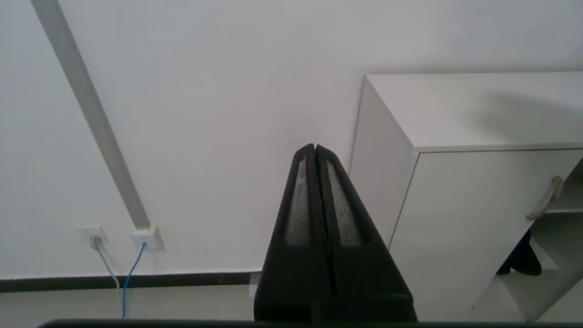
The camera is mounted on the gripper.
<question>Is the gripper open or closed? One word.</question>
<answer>Closed</answer>
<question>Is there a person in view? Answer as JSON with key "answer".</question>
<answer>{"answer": "no"}</answer>
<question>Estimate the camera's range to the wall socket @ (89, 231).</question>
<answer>0.798 meters</answer>
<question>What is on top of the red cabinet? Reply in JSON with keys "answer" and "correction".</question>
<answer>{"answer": "nothing", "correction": "the cabinet is white, not red"}</answer>
